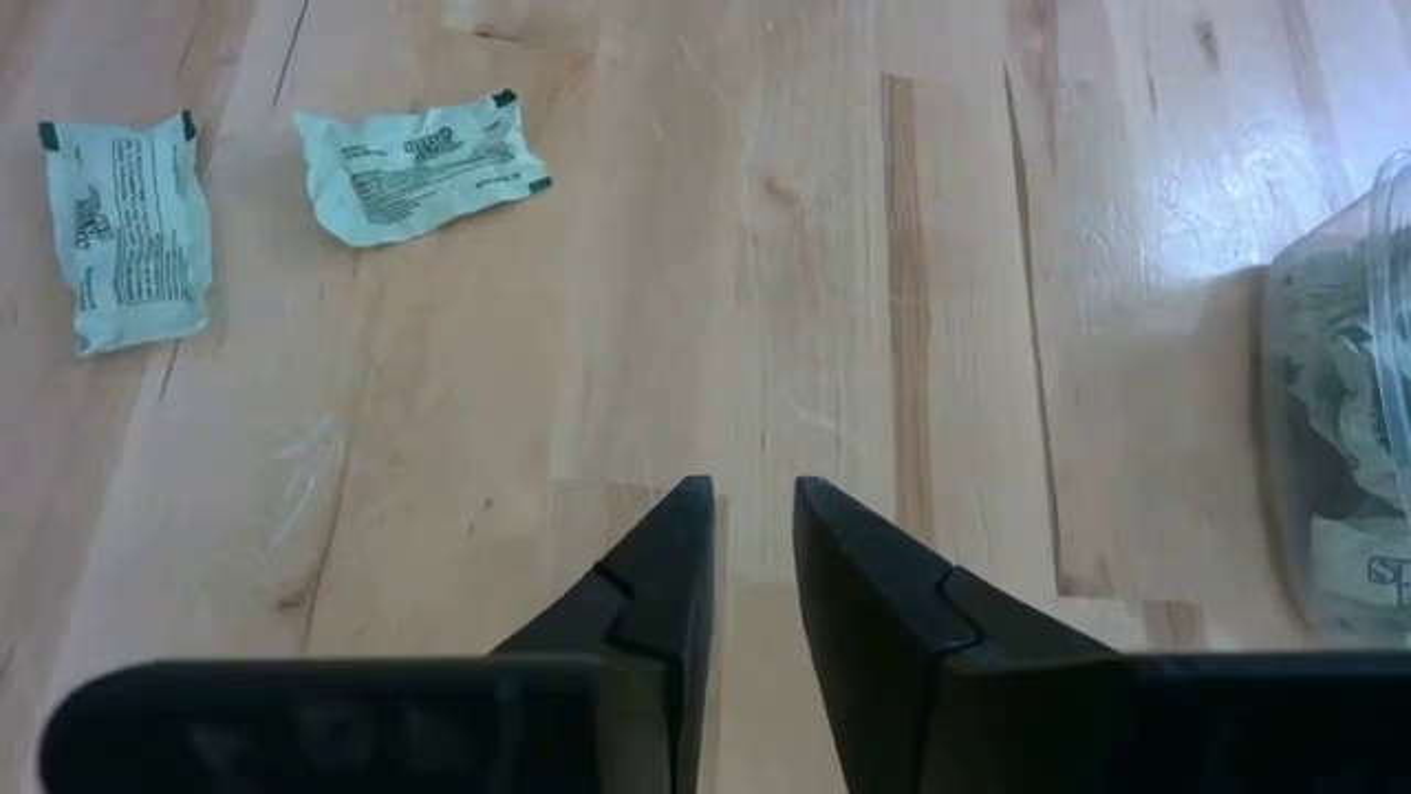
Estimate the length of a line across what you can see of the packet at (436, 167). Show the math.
True size: about 5.5 cm
Edges: (307, 182), (537, 157)
Size in pixels = sqrt((537 - 307)^2 + (182 - 157)^2) = 231 px
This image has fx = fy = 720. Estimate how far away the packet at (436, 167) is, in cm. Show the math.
Distance = focal length * true size / size in pixels = 720 * 5.5 / 231 = 17.1 cm
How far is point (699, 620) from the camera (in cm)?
7.1
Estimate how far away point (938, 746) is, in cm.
6.3
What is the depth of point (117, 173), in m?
0.161
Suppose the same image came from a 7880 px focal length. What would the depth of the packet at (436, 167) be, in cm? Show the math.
Distance = focal length * true size / size in pixels = 7880 * 5.5 / 231 = 187.6 cm
